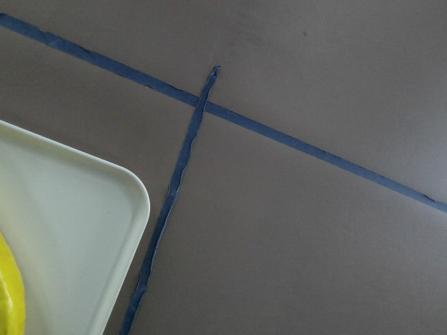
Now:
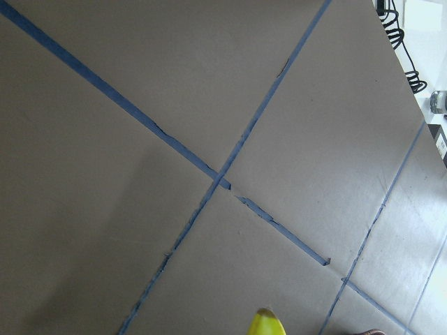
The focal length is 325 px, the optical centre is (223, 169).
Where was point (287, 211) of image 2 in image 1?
out of view
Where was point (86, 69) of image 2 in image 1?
[375, 175]
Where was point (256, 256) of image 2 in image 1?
out of view
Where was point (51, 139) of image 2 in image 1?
[369, 240]
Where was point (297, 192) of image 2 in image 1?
out of view
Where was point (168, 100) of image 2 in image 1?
[430, 172]
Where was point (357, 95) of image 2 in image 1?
out of view
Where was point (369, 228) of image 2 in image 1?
out of view
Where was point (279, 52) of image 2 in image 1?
out of view
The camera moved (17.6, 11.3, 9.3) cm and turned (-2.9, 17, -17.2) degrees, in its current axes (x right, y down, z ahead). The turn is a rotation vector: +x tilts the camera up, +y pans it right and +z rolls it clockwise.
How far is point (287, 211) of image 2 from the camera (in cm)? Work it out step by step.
In image 1: out of view, so can't triangulate
Estimated depth ≈ 49.6 cm
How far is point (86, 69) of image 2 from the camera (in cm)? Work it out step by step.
In image 1: (375, 175)
Lens distortion: small
With the camera's turn undone = (375, 175) rotated by (2.9, -17, 17.2) degrees = (265, 186)
Parallax in x = 265 − 86 = 179 px
Pixels from centre = 265 − 223 = 42 px
Depth = (focal length × move right − pixels from centre × move ahead) / parallax = (325 × 17.6 − 42 × 9.3) / 179 = (5720 − 390.6) / 179 = 5329.4 / 179 = 29.8 cm
